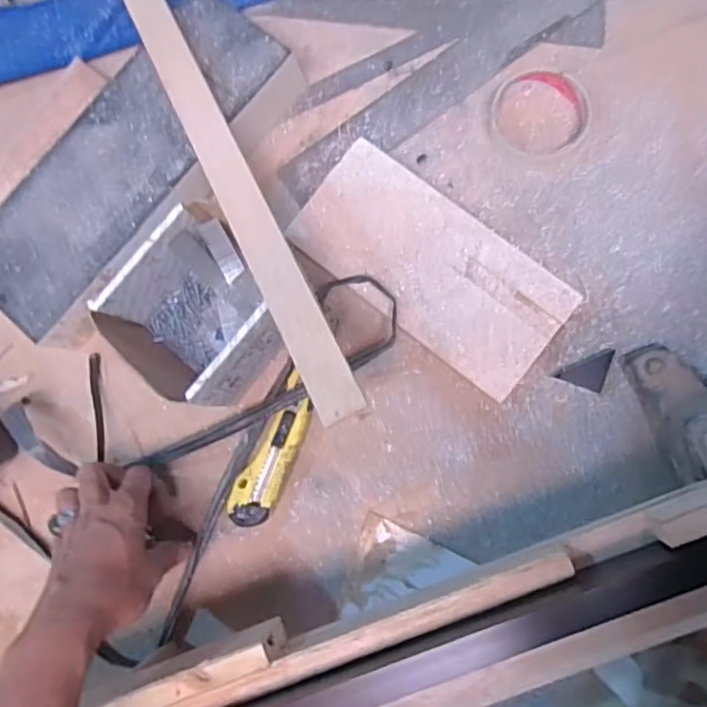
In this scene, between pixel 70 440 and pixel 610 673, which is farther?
pixel 70 440

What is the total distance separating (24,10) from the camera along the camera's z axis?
2.036ft

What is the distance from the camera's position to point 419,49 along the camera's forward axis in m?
0.573

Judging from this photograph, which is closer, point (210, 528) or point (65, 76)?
point (210, 528)

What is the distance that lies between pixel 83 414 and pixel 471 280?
1.254 feet

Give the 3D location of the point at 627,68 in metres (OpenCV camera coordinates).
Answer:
(0.254, -0.263, 0.542)

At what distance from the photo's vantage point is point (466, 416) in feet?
1.754

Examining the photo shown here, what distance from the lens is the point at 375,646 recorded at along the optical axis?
1.382 ft

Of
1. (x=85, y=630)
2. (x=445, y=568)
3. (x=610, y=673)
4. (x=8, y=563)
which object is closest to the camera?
(x=85, y=630)

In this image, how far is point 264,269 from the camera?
46.3cm

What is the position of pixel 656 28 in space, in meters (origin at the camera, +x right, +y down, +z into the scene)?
(0.282, -0.303, 0.544)

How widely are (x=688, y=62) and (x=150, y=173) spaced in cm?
49.7

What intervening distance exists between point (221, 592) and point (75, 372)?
0.815 ft

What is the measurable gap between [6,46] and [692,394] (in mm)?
732

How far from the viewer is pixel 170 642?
55.2 cm

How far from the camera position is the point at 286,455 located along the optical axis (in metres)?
0.545

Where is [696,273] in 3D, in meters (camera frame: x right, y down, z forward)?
(0.299, -0.070, 0.517)

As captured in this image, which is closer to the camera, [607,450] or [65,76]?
[607,450]

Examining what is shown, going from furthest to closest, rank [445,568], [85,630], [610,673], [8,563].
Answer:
1. [8,563]
2. [445,568]
3. [610,673]
4. [85,630]

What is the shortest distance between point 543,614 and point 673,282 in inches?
11.79

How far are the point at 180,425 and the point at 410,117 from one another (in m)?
0.361

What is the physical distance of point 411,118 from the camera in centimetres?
56.9

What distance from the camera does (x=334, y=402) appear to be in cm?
43.2
